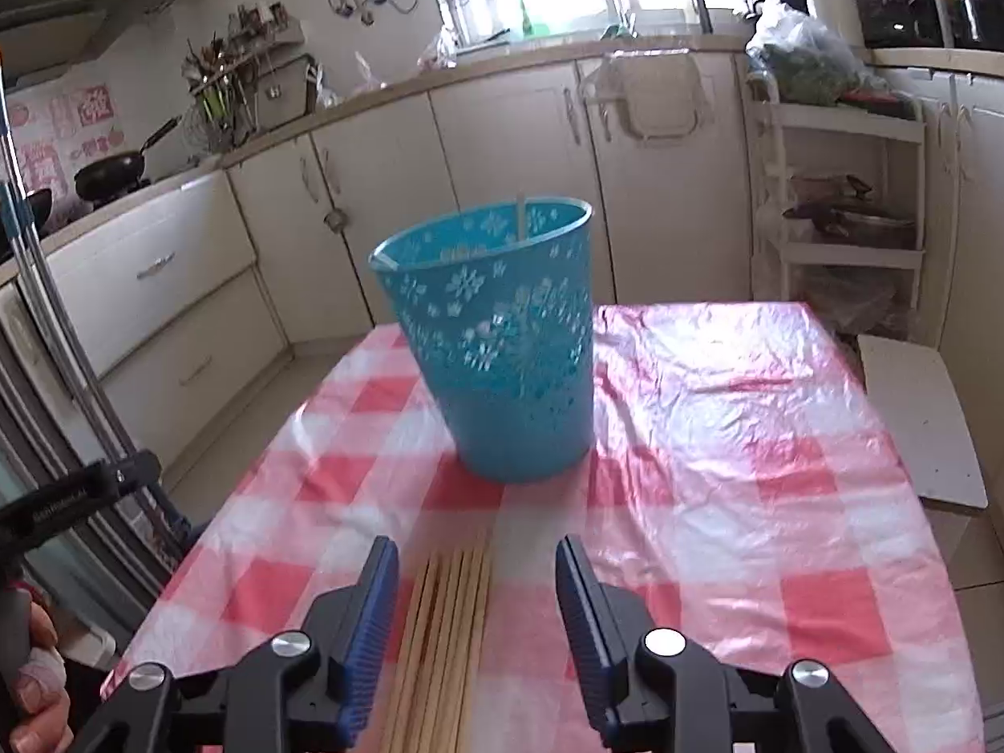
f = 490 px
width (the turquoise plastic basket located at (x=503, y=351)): 110 mm.
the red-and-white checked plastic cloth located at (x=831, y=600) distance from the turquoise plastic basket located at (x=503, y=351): 221 mm.
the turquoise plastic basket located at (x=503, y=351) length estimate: 190 mm.
